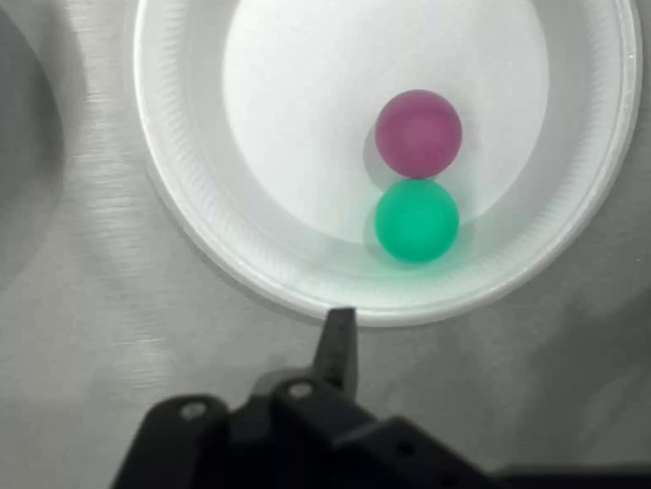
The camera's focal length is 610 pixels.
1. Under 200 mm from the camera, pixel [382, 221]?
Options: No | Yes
No
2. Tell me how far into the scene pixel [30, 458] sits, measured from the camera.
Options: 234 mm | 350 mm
350 mm
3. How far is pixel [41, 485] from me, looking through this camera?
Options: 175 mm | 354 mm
354 mm
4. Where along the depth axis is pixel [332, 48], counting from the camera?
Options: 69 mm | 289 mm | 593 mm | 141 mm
289 mm
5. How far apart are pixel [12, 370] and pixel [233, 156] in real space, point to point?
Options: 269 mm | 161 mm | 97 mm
161 mm
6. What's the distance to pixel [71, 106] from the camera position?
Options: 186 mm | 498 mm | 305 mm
305 mm
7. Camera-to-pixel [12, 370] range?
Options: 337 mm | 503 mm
337 mm
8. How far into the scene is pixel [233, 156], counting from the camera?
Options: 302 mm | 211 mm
302 mm
